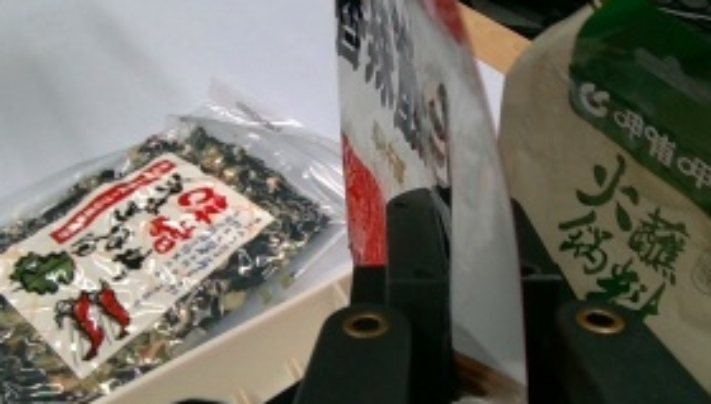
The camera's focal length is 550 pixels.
### What depth does the camera see point (3, 85) at? In centimeters, please. Digits only.
46.1

### Of point (295, 67) and point (516, 194), which lies nearer to the camera?
point (516, 194)

### Is point (547, 326) located more distant from the camera compared to point (709, 47)?
no

### What is the depth value of point (295, 189)? In centimeters, please. Digits only.
32.8

### Camera-to-point (118, 265) range? In centimeters, please. Digits only.
29.9

